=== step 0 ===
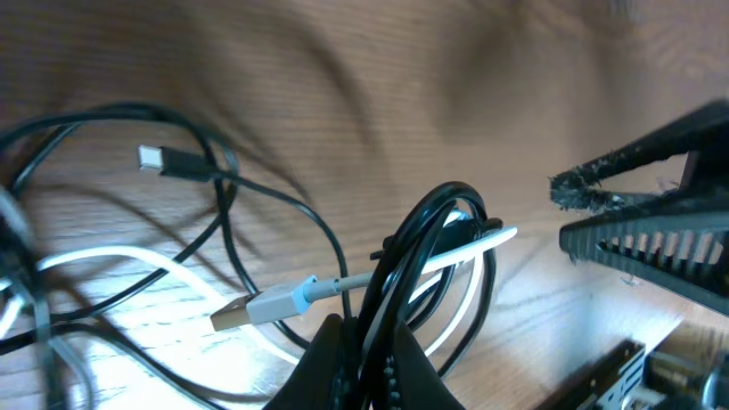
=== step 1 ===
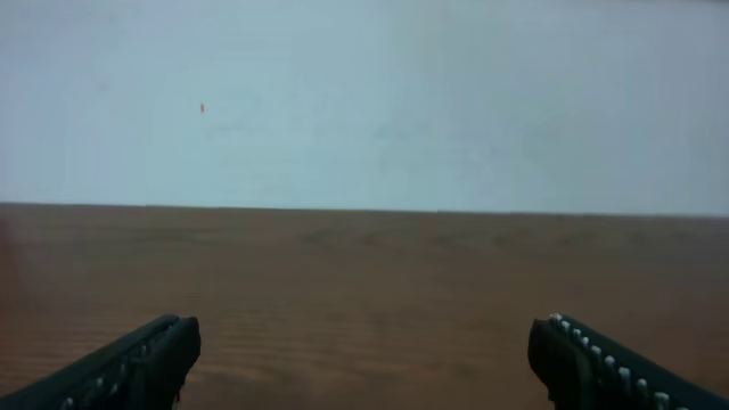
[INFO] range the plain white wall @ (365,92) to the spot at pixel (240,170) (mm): 232
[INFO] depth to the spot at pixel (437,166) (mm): 607
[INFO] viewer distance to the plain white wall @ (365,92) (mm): 558
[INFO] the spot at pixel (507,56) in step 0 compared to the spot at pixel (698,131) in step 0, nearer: spot at pixel (698,131) in step 0
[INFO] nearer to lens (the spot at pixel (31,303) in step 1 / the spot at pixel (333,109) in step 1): spot at pixel (31,303) in step 1
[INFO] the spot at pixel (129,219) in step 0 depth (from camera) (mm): 147
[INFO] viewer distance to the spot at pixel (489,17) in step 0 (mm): 261
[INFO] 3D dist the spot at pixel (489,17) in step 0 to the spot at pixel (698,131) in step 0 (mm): 157
